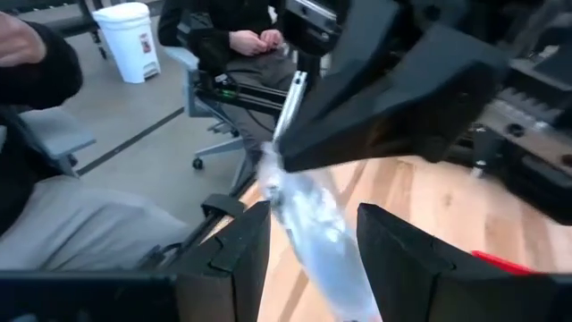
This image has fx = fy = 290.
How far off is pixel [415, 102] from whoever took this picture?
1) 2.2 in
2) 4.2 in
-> 2
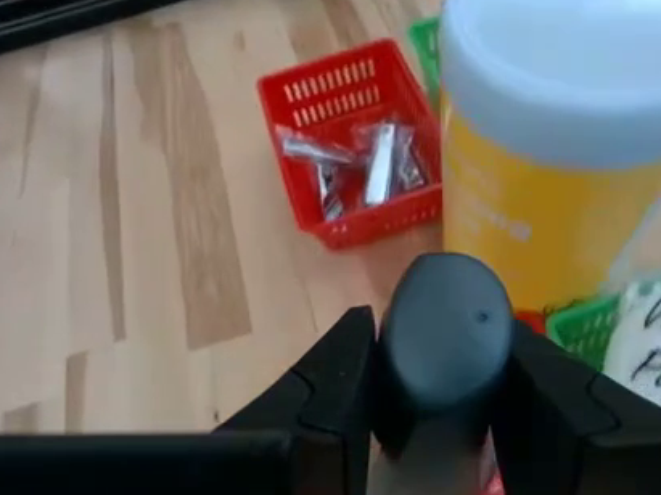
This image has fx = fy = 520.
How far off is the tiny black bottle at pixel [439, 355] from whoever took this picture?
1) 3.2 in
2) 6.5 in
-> 1
